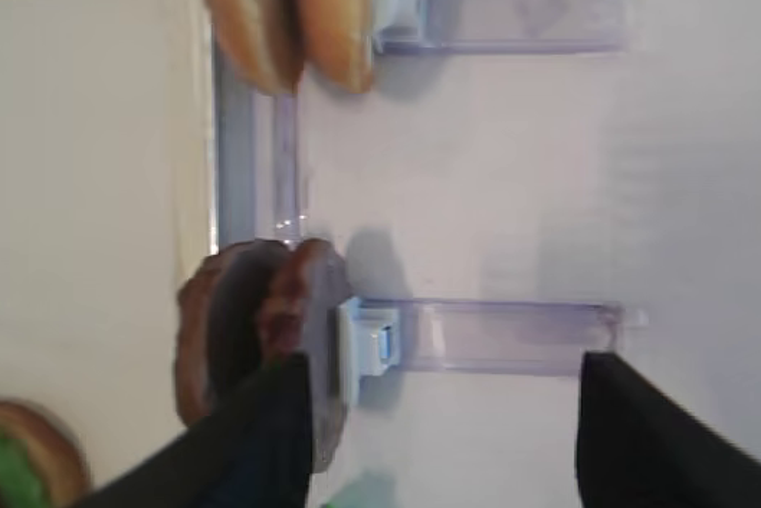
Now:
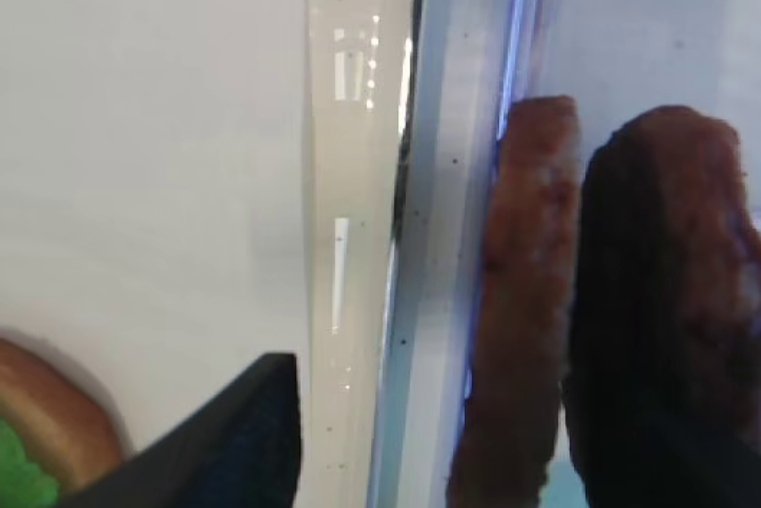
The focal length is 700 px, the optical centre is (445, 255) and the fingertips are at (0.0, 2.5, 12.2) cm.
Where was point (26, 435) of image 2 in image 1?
[27, 455]
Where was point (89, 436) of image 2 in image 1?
[63, 460]
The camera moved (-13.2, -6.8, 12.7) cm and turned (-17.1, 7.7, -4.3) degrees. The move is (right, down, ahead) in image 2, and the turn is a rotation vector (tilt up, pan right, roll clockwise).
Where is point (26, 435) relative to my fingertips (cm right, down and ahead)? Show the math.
Same point in image 1: (27, 455)
Lens distortion: small
Corrected for the turn = (27, 455) rotated by (17.1, -7.7, 4.3) degrees = (-102, 212)
Shift in y = 212 - 435 = -223 px
Pixels from centre = 212 - 255 = -43 px
Depth = (focal length * move down - pixels from centre * move ahead) / shift = (700 * (-6.8) - (-43) * 12.7) / (-223) = (-4760 - (-546.1)) / (-223) = -4213.9 / (-223) = 18.9 cm
Right of the camera = (x - centre x) * depth / focal length = (26 - 445) * 18.9 / 700 = -11.3 cm
Down from the camera = (y - centre y) * depth / focal length = (435 - 255) * 18.9 / 700 = 4.9 cm
Offset = (right, down, depth) - fingertips = (-11.3, 4.9, 18.9) - (0.0, 2.5, 12.2) = (-11.3, 2.4, 6.7) cm
If I closed now, would that point be between the fingertips? no
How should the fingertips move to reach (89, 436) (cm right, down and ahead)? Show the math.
Same point in image 1: (63, 460)
Lens distortion: small
Corrected for the turn = (63, 460) rotated by (17.1, -7.7, 4.3) degrees = (-60, 220)
Shift in y = 220 - 436 = -216 px
Pixels from centre = 220 - 255 = -35 px
Depth = (focal length * move down - pixels from centre * move ahead) / shift = (700 * (-6.8) - (-35) * 12.7) / (-216) = (-4760 - (-444.5)) / (-216) = -4315.5 / (-216) = 20.0 cm
Right of the camera ≈ -10.0 cm
Down from the camera ≈ 5.1 cm
Offset = (right, down, depth) - fingertips = (-10.0, 5.1, 20.0) - (0.0, 2.5, 12.2) = (-10.0, 2.6, 7.8) cm
If I closed now, would that point be between the fingertips? no
